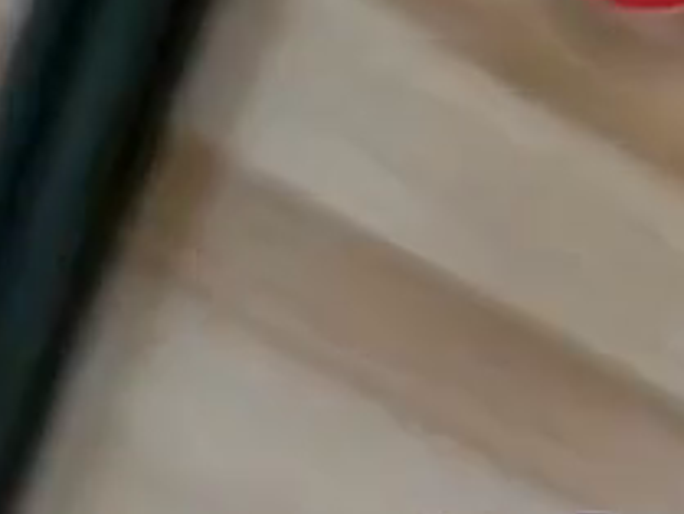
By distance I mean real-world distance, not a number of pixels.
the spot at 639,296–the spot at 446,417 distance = 3.7 centimetres.
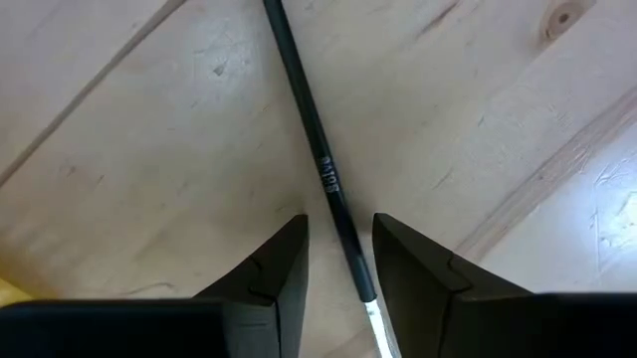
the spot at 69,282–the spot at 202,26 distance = 9.0 centimetres.
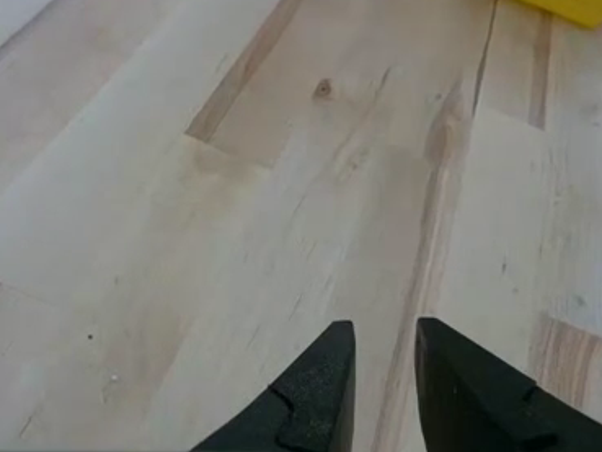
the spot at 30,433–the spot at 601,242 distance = 26.3 centimetres.
